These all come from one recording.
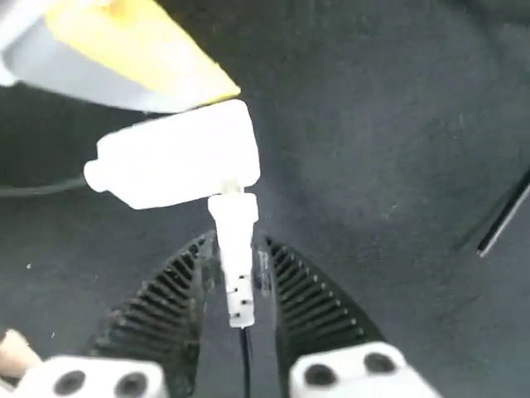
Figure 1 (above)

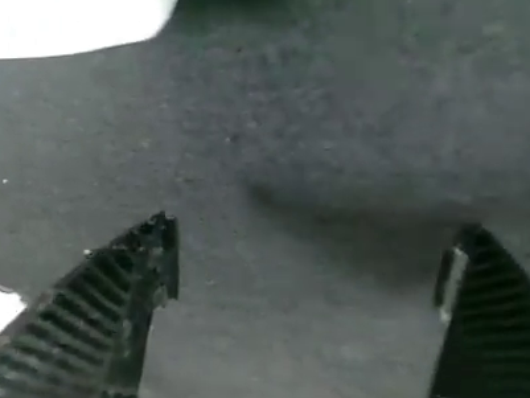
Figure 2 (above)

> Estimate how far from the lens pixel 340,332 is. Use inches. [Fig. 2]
7.1
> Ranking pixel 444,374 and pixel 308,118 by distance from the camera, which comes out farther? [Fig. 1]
pixel 444,374
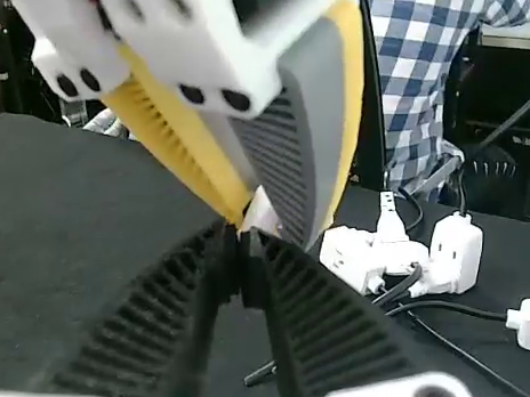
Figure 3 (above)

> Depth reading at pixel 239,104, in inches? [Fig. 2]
4.9
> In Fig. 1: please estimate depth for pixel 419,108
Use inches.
6.5
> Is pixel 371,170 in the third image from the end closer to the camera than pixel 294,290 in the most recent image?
no
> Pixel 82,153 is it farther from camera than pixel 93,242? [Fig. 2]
no
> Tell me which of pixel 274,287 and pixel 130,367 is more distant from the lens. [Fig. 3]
pixel 274,287
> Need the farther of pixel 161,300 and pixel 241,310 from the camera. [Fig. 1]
pixel 241,310
